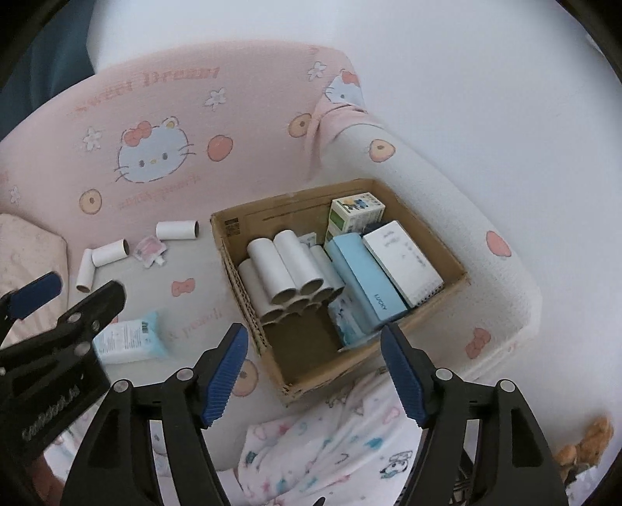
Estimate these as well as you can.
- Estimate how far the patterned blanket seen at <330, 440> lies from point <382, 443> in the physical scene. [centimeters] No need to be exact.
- about 6 centimetres
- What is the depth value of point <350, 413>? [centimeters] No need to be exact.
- about 24 centimetres
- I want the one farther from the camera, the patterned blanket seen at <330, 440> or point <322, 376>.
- the patterned blanket seen at <330, 440>
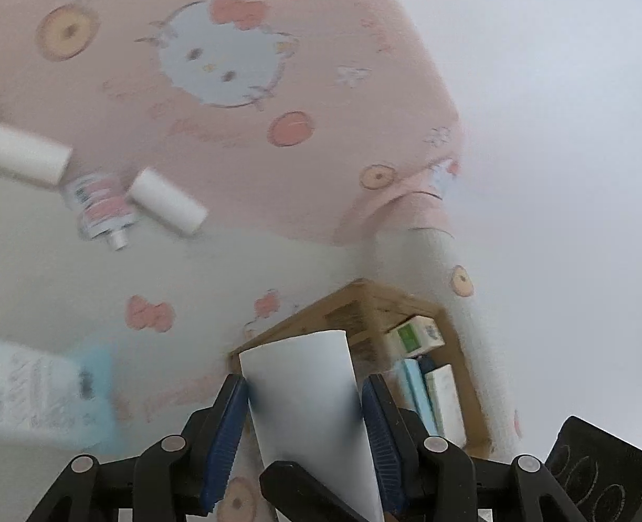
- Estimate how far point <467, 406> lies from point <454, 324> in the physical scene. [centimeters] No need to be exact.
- about 13 centimetres
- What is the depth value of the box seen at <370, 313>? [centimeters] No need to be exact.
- about 24 centimetres
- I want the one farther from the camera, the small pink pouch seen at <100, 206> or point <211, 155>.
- point <211, 155>
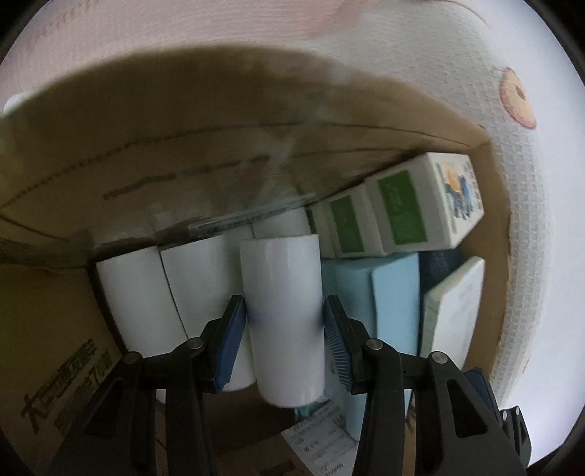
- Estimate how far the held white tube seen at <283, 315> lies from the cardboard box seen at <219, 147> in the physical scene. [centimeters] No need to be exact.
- about 7 centimetres
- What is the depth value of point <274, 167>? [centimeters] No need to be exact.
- about 8 centimetres
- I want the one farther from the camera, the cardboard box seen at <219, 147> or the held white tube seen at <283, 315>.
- the held white tube
